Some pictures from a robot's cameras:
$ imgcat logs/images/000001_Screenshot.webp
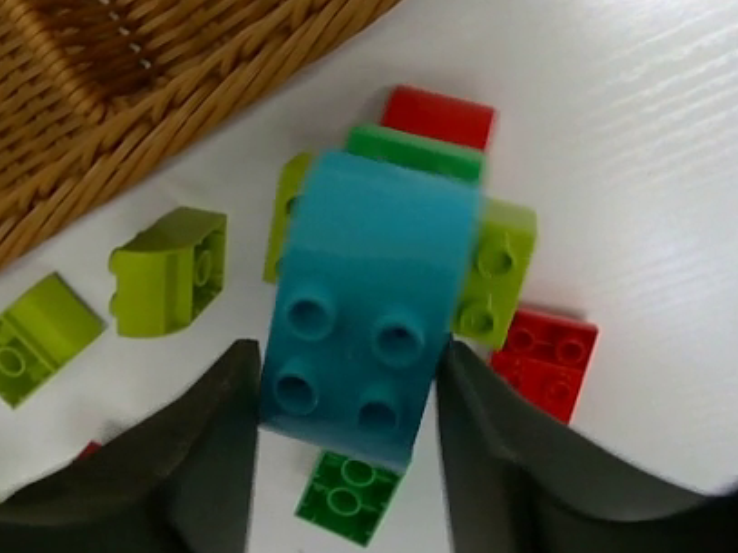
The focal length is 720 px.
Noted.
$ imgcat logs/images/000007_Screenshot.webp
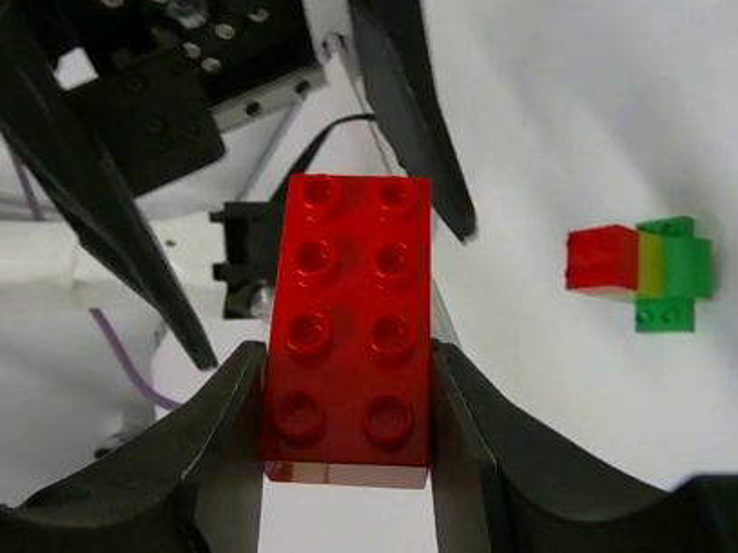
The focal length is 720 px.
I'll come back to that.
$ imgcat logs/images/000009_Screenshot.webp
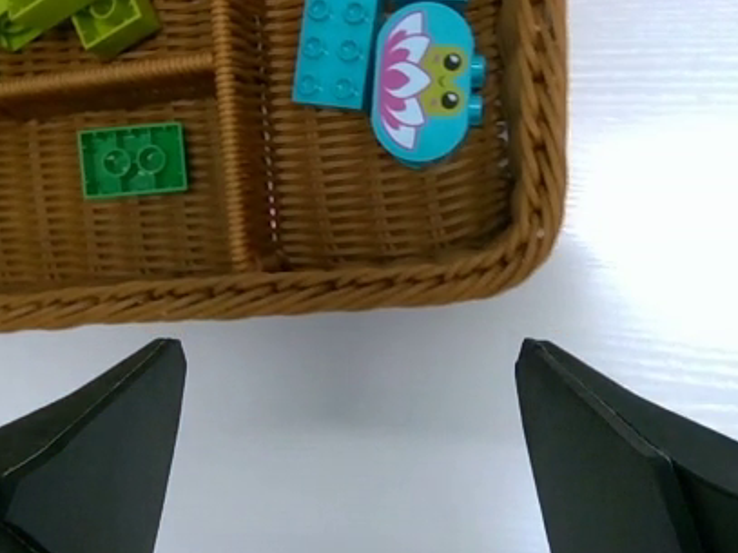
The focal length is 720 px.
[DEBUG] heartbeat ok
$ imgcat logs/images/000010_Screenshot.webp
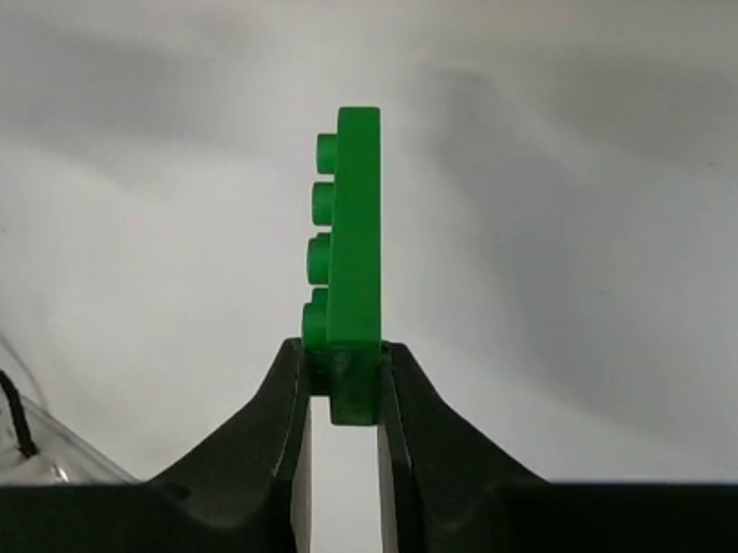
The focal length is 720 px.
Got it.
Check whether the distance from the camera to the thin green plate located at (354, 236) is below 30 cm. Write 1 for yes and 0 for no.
1

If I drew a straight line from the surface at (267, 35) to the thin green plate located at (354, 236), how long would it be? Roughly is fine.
About 14 cm

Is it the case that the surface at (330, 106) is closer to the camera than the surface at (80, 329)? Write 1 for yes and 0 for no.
1

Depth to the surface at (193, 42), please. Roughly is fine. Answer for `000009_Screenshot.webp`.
About 34 cm

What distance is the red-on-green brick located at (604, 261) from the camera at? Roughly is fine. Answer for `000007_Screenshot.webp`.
About 36 cm

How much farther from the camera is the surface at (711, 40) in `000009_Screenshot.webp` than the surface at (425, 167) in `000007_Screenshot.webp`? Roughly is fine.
7 cm

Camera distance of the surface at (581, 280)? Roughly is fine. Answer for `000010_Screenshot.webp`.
About 21 cm

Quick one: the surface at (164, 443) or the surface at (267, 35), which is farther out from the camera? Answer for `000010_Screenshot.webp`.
The surface at (164, 443)

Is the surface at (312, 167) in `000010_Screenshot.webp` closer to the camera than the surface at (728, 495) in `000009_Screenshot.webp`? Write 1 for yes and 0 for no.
0

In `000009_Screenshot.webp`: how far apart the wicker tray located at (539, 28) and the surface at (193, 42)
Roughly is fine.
About 17 cm

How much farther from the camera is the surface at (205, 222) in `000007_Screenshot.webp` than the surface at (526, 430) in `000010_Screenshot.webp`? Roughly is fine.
26 cm

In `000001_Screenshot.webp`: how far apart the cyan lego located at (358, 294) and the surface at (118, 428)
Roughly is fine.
About 22 cm

